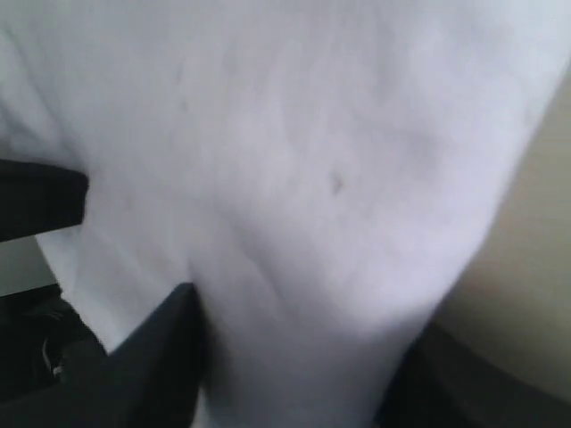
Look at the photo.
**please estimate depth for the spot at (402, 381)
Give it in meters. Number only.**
0.091

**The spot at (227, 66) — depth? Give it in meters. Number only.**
0.112

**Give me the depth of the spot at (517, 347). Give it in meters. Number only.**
0.094

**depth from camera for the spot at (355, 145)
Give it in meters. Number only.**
0.092

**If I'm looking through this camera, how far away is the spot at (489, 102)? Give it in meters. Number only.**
0.082

